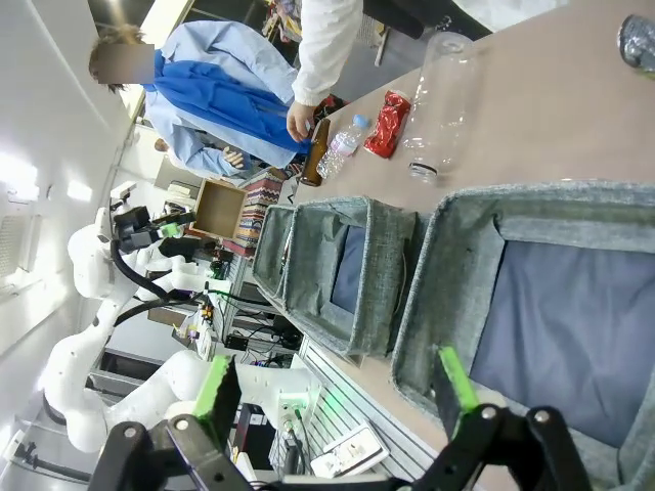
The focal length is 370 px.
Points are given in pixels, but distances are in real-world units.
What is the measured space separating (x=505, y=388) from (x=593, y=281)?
0.14m

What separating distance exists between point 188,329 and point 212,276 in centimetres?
67.4

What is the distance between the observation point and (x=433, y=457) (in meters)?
0.55

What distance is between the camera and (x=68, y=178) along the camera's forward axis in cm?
336.6

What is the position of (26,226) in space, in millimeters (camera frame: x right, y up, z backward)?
(-2744, 239, -2546)

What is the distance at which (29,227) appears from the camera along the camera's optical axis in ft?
8.62

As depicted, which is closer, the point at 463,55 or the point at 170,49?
the point at 463,55

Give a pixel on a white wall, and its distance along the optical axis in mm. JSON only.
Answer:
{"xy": [41, 102], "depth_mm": 2220}

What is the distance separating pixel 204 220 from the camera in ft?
8.62

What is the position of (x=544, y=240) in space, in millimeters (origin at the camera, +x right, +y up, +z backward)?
(219, 12, -329)

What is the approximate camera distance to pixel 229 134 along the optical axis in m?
1.22

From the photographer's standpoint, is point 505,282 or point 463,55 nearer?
point 505,282

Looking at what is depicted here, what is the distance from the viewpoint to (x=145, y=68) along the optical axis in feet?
3.58

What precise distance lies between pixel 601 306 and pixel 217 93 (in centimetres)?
120.8

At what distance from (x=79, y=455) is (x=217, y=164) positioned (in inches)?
142.82

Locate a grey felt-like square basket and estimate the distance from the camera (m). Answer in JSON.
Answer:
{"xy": [460, 235], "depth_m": 0.401}

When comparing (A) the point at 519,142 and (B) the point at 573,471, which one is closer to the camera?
(B) the point at 573,471

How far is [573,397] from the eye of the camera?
10.08 inches

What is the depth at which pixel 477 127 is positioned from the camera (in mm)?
467
